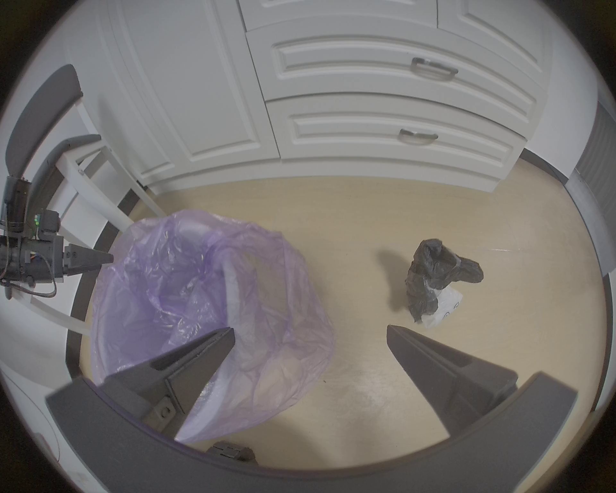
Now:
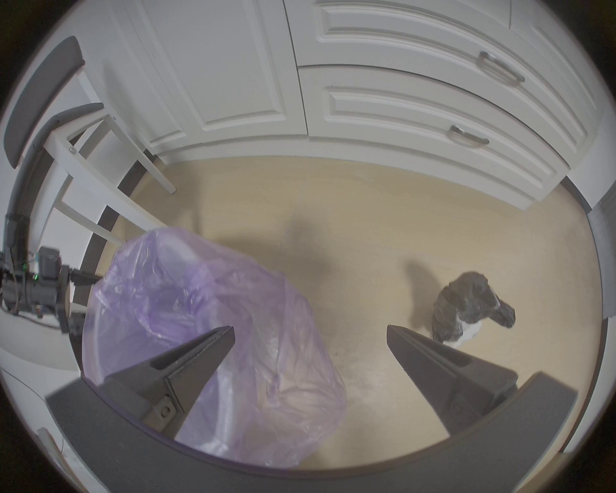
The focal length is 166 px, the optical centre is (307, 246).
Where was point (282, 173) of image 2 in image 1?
[261, 193]
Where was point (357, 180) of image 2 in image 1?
[327, 191]
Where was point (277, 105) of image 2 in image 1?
[252, 134]
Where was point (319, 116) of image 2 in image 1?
[287, 140]
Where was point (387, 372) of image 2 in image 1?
[376, 355]
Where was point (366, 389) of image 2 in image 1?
[358, 375]
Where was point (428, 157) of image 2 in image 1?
[386, 161]
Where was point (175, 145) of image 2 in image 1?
[164, 176]
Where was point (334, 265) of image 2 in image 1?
[312, 263]
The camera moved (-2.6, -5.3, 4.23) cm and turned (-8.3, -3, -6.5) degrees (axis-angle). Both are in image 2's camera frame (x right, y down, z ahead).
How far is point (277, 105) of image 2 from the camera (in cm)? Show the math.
Match in image 1: (252, 134)
Lens distortion: too large to triangulate
Depth ≈ 33.0 cm
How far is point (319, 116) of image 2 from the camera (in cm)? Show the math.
Match in image 1: (287, 140)
Lens distortion: too large to triangulate
Depth ≈ 34.1 cm
